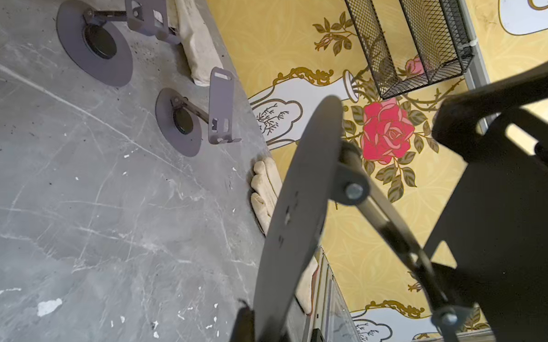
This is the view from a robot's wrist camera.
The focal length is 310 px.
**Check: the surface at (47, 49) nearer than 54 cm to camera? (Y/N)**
Y

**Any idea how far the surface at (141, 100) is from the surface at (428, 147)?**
562 mm

